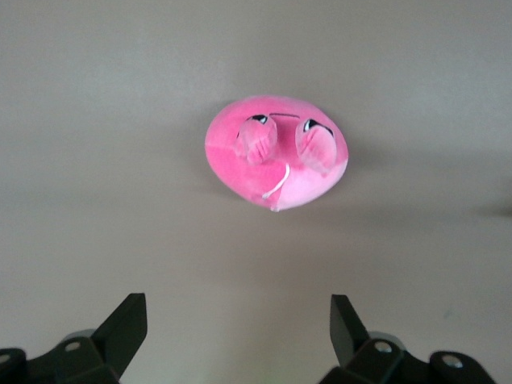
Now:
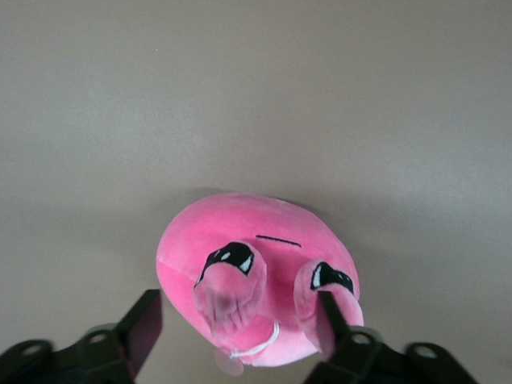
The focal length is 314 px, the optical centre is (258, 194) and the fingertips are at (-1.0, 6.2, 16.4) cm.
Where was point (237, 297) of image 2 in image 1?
[259, 134]
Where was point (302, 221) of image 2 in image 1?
[301, 104]
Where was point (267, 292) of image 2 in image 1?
[278, 144]
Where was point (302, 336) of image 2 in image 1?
[304, 171]
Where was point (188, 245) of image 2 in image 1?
[226, 128]
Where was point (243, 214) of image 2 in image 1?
[260, 102]
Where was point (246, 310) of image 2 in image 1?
[265, 144]
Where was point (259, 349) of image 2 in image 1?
[279, 186]
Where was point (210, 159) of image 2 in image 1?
[233, 77]
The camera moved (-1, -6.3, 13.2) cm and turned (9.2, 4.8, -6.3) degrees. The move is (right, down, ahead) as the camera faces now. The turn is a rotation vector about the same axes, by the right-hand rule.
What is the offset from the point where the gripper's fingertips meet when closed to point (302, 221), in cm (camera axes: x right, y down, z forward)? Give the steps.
In image 1: (301, 104)
Lens distortion: small
With the camera's turn undone = (301, 104) rotated by (-9.2, -4.8, 6.3) degrees = (280, 161)
Parallax in y = 161 - 221 = -60 px
Pixels from centre = 161 - 194 = -33 px
Depth = (focal length * move down - pixels from centre * move ahead) / parallax = (314 * (-6.3) - (-33) * 13.2) / (-60) = (-1978.2 - (-435.6)) / (-60) = -1542.6 / (-60) = 25.7 cm
Right of the camera = (x - centre x) * depth / focal length = (302 - 258) * 25.7 / 314 = 3.6 cm
Down from the camera = (y - centre y) * depth / focal length = (221 - 194) * 25.7 / 314 = 2.2 cm
Offset = (right, down, depth) - fingertips = (3.6, 2.2, 25.7) - (-1.0, 6.2, 16.4) = (4.6, -4.0, 9.3) cm
Would the fingertips close on that exact spot? no
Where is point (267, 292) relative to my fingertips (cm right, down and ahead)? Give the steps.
In image 1: (278, 144)
Lens distortion: small
With the camera's turn undone = (278, 144) rotated by (-9.2, -4.8, 6.3) degrees = (254, 196)
Parallax in y = 196 - 292 = -96 px
Pixels from centre = 196 - 194 = 2 px
Depth = (focal length * move down - pixels from centre * move ahead) / parallax = (314 * (-6.3) - 2 * 13.2) / (-96) = (-1978.2 - 26.4) / (-96) = -2004.6 / (-96) = 20.9 cm
Right of the camera = (x - centre x) * depth / focal length = (267 - 258) * 20.9 / 314 = 0.6 cm
Down from the camera = (y - centre y) * depth / focal length = (292 - 194) * 20.9 / 314 = 6.5 cm
Offset = (right, down, depth) - fingertips = (0.6, 6.5, 20.9) - (-1.0, 6.2, 16.4) = (1.6, 0.3, 4.5) cm
Would the fingertips close on that exact spot? no
